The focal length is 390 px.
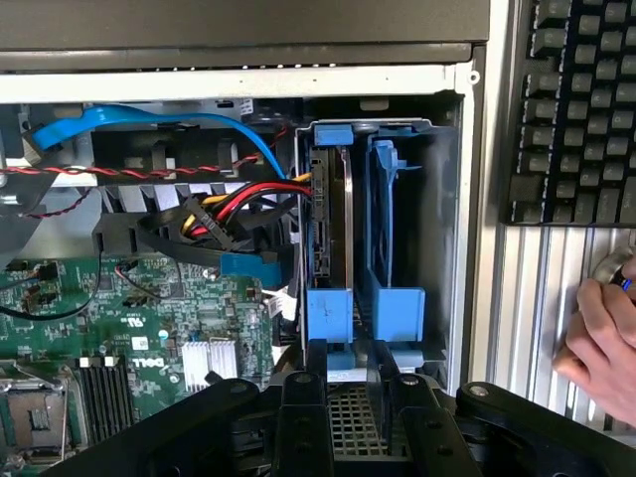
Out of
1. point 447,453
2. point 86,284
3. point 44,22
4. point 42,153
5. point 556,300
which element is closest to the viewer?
point 447,453

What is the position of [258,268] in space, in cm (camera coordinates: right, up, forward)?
(-2.0, -0.9, 13.3)

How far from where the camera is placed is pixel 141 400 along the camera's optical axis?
0.345 metres

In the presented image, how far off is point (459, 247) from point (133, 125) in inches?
7.18

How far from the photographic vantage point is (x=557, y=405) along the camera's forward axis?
0.374 m

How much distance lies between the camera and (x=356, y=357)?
0.192 m

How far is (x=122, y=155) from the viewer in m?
0.222

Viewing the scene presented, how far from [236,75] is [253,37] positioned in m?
0.015

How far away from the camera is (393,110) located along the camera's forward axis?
171 mm

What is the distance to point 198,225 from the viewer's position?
0.146m

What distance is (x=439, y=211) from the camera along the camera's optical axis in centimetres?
20.2

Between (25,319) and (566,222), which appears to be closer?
(566,222)

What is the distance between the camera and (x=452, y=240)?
18.2cm

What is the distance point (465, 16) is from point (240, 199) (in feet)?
0.358

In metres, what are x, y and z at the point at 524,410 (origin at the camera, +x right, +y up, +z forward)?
(0.049, -0.040, 0.093)

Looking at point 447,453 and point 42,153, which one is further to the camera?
point 42,153

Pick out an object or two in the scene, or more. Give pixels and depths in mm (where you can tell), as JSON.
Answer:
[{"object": "blue flat cable", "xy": [97, 117]}, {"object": "black keyboard", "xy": [582, 98], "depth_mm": 285}, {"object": "disk", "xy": [333, 219], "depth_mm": 180}]

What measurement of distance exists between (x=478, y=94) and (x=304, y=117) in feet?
0.240
